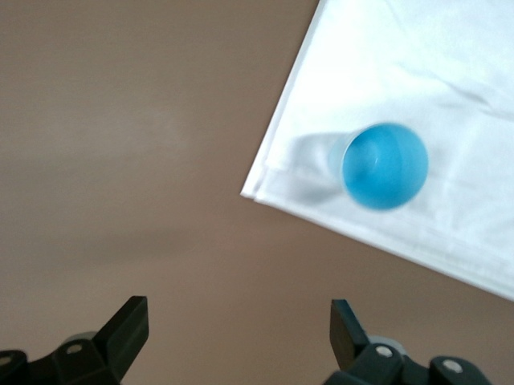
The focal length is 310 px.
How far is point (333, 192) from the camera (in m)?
0.347
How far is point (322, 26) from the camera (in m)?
0.313
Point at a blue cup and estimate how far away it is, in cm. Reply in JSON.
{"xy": [382, 168], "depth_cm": 33.4}
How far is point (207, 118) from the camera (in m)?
0.333
